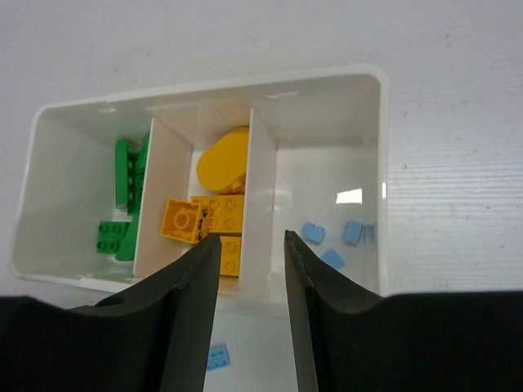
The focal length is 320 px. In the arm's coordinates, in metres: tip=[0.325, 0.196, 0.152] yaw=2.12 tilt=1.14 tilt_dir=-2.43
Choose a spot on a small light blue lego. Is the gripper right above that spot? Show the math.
Small light blue lego: pixel (313, 233)
Where the gripper would land: (309, 255)
Gap right in the image ≈ 0.006 m
Gap up in the image ≈ 0.016 m
Image right, in the arm's axes = (cos(yaw), sin(yaw)) = (cos(2.12), sin(2.12)) = (-0.522, 0.853)
Image up, in the arm's axes = (-sin(yaw), cos(yaw)) = (-0.853, -0.522)
Move = gap right × image right + gap up × image up = 0.006 × (-0.522, 0.853) + 0.016 × (-0.853, -0.522) = (-0.017, -0.003) m
New position = tip + move = (0.325, 0.196) + (-0.017, -0.003) = (0.308, 0.193) m
Distance to move = √((-0.017)² + (-0.003)²) = 0.017 m
Lined up (within 0.02 m)? 0.017 < 0.02, so yes
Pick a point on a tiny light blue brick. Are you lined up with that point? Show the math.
Tiny light blue brick: pixel (353, 229)
Where the gripper would land: (309, 255)
Gap right in the image ≈ 0.038 m
Gap up in the image ≈ 0.016 m
Image right, in the arm's axes = (cos(yaw), sin(yaw)) = (cos(2.12), sin(2.12)) = (-0.522, 0.853)
Image up, in the arm's axes = (-sin(yaw), cos(yaw)) = (-0.853, -0.522)
Move = gap right × image right + gap up × image up = 0.038 × (-0.522, 0.853) + 0.016 × (-0.853, -0.522) = (-0.033, 0.024) m
New position = tip + move = (0.325, 0.196) + (-0.033, 0.024) = (0.292, 0.220) m
Distance to move = √((-0.033)² + 0.024²) = 0.041 m
Lined up (within 0.02 m)? 0.041 ≥ 0.02, so no
